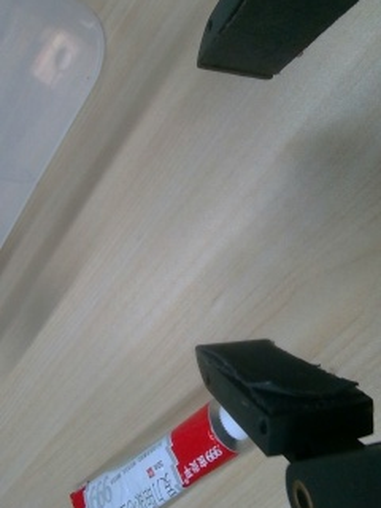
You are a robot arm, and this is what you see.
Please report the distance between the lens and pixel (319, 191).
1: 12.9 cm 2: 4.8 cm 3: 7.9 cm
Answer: 1
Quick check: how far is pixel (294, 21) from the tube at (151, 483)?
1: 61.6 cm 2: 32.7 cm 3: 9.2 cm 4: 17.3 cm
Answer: 4
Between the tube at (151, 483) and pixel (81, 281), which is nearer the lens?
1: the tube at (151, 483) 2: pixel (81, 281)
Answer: 1
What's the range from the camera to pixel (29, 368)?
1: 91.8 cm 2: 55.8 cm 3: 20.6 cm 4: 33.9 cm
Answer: 3
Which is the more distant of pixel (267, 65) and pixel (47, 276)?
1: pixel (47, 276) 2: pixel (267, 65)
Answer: 1
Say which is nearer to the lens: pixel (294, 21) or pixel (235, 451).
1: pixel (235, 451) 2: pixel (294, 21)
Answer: 2
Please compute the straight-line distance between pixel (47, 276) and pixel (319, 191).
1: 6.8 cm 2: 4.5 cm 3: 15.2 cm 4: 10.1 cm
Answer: 3
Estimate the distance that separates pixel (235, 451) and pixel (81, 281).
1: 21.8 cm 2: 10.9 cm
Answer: 2
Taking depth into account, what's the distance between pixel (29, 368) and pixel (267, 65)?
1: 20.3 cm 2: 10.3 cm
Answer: 1
